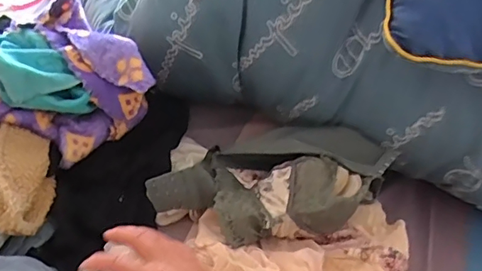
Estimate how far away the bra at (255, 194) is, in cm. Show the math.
Edges: (146, 190), (395, 156)
True size ≈ 31.8 cm
Size in pixels = √((395 - 146)² + (190 - 156)²) = 251 px
Focal length ≈ 500 px
Distance = focal length × true size / size in pixels = 500 × 31.8 / 251 = 63.3 cm
